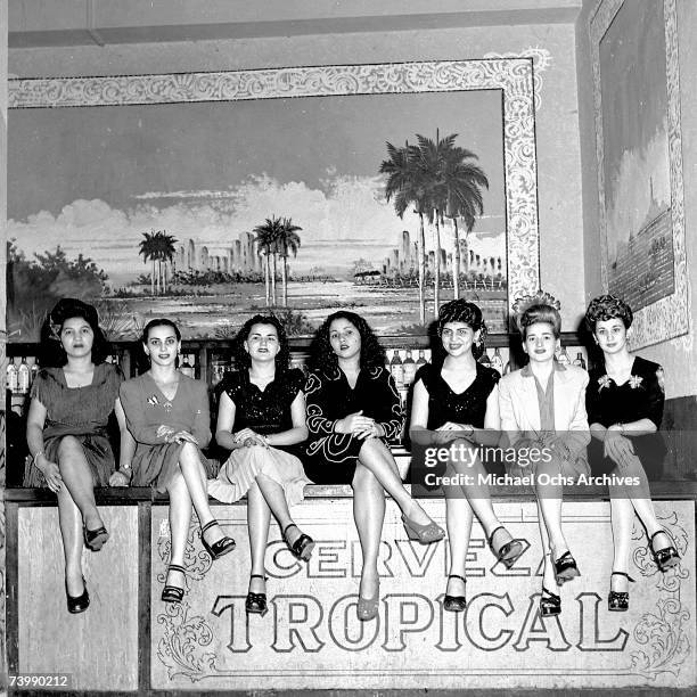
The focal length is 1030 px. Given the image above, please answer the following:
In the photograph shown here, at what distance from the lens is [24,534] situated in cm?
433

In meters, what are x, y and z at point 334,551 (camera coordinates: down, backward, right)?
(0.85, -4.30, -0.06)

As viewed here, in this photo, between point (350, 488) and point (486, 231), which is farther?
point (486, 231)

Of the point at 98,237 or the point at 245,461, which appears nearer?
the point at 245,461

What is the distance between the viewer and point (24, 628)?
4285 millimetres

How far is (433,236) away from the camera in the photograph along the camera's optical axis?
651cm

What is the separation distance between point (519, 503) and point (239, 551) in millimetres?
1180

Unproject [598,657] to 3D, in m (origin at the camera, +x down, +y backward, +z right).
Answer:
(1.25, -4.18, 1.01)

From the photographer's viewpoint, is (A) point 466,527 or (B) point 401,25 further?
(B) point 401,25

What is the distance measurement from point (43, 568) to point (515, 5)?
14.1ft

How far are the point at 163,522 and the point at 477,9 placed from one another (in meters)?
3.78

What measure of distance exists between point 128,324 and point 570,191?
2916 mm

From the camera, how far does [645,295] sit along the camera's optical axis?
16.6ft

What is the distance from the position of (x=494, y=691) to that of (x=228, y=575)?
119 centimetres

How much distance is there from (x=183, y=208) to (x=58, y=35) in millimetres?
1346

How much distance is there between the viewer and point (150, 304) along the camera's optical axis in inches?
259

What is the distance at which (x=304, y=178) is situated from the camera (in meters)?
6.58

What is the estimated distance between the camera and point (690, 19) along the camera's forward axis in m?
4.26

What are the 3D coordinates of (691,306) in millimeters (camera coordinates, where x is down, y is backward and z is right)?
(-174, -4305, 1435)

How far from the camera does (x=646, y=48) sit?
4.96m

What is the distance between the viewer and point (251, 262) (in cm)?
655
